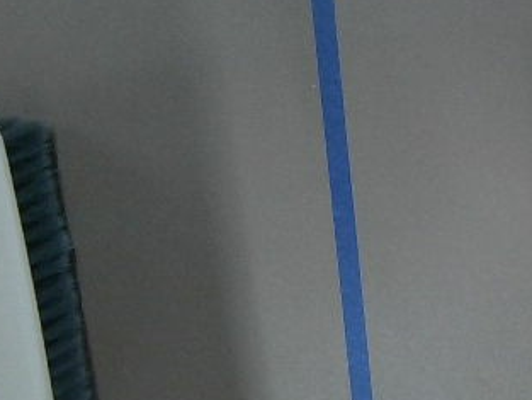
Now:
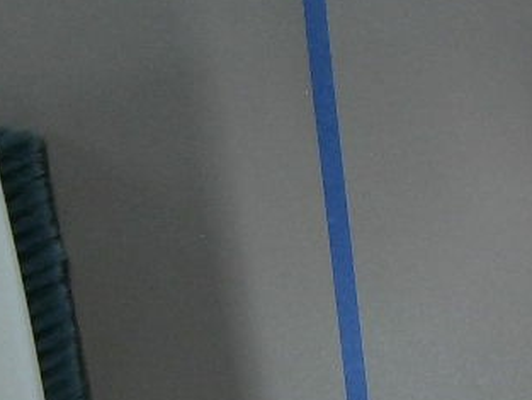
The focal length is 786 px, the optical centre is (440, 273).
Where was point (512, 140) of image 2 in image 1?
[517, 135]
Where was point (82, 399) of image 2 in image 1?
[88, 388]
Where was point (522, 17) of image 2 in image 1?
[528, 14]
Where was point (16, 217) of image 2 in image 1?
[24, 206]
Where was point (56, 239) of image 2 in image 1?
[64, 229]
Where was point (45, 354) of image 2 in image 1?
[51, 344]
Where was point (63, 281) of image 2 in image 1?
[70, 271]
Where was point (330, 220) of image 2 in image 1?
[336, 213]
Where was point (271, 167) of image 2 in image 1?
[277, 160]
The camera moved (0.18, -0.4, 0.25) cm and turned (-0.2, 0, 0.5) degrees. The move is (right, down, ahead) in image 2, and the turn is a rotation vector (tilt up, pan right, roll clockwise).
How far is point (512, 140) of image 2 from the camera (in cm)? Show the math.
Same point in image 1: (517, 135)
Lens distortion: small
Without the rotation = (517, 135) rotated by (0.2, 0, -0.5) degrees = (516, 132)
Disparity in y = 132 - 140 = -8 px, too small to triangulate
Estimated depth: about 36.0 cm
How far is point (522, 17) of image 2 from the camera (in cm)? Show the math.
Same point in image 1: (528, 14)
Lens distortion: small
Without the rotation = (528, 14) rotated by (0.2, 0, -0.5) degrees = (526, 10)
Disparity in y = 10 - 17 = -7 px, too small to triangulate
Estimated depth: about 35.2 cm
